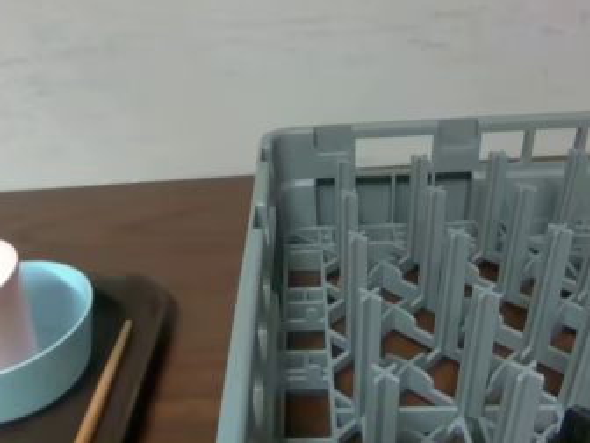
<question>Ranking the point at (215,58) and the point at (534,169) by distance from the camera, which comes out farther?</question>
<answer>The point at (215,58)</answer>
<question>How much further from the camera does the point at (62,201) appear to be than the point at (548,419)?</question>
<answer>29.9 centimetres</answer>
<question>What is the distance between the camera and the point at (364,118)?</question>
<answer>59.4 centimetres</answer>
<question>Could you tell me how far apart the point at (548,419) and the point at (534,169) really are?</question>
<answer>22.3 centimetres</answer>
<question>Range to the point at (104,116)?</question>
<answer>58.5 centimetres</answer>
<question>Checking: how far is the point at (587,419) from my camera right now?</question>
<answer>8.9 centimetres</answer>
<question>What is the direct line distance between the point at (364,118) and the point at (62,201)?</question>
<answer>32.6 centimetres</answer>
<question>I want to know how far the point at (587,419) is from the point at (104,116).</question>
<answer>57.0 centimetres</answer>
